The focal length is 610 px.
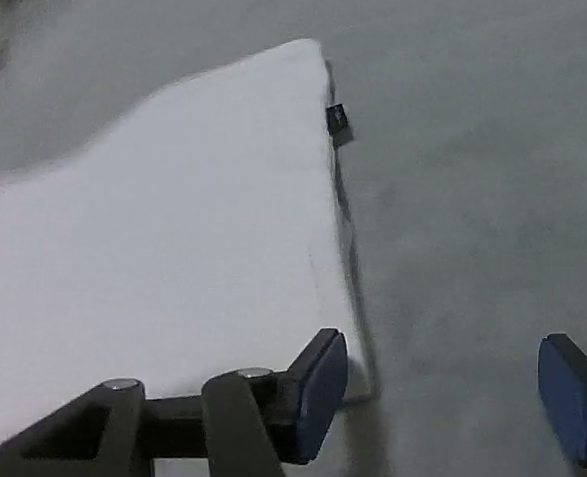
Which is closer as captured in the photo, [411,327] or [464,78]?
[411,327]

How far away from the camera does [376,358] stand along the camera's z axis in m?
0.190

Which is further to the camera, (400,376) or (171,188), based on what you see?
(171,188)

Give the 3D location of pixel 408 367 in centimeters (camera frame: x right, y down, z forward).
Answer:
(3.4, 4.0, 18.2)

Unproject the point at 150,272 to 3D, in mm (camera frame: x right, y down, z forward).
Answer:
(-64, 15, 266)

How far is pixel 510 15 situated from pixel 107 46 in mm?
491

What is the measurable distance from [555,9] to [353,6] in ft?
0.534

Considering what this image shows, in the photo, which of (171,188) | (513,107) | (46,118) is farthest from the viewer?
(46,118)

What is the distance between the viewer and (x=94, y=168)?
1.225 ft

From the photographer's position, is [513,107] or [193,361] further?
[513,107]

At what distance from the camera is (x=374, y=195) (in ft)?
0.817

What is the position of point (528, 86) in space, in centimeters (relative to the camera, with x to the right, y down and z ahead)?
(10.5, -6.9, 25.5)

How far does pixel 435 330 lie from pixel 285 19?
335mm

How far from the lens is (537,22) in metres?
0.293

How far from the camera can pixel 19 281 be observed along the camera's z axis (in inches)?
12.74

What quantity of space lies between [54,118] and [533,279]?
0.497 metres

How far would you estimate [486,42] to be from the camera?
0.983 ft

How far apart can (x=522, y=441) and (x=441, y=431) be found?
0.024m

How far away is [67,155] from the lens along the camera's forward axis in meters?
0.455

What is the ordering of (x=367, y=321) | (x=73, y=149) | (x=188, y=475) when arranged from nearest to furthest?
(x=188, y=475) → (x=367, y=321) → (x=73, y=149)

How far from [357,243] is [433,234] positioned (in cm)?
3.1

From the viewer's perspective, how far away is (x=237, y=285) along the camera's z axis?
22.7 centimetres

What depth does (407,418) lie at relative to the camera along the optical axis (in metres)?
0.170
